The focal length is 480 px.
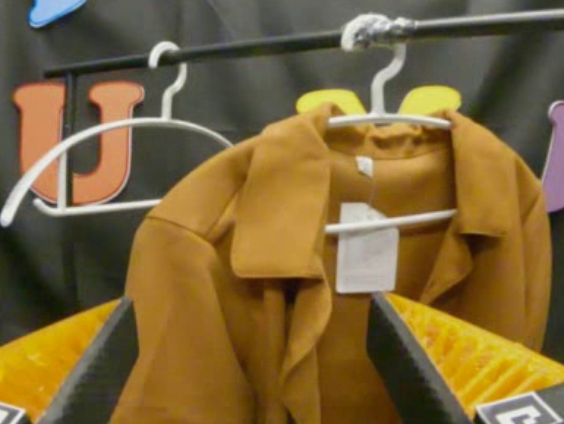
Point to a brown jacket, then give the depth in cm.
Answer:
(230,385), 33.1 cm

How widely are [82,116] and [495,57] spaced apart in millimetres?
864

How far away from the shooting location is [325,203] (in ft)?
1.035

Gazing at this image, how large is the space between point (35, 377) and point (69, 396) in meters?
0.013

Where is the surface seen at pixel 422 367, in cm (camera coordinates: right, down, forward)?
(3.5, 4.7, 11.2)

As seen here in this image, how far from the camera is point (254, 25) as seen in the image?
0.858 meters

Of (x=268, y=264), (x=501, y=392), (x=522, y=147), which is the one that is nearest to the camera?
(x=501, y=392)

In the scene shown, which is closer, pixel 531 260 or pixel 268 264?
pixel 268 264

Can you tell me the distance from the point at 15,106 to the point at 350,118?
86.1cm

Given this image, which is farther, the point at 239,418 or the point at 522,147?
the point at 522,147

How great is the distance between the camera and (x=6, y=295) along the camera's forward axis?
96.5cm

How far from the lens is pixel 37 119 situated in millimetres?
897

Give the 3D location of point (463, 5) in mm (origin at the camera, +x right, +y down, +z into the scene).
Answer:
(380, -457, 828)

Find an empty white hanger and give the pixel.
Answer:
(100, 156)

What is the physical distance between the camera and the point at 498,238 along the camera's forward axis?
35.5 cm

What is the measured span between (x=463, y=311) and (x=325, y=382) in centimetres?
12.8

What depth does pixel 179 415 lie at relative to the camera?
1.062ft

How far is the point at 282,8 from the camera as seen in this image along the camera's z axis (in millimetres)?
852

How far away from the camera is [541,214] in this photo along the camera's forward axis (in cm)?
38.4

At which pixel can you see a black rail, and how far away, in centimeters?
[495,27], 28.3 centimeters
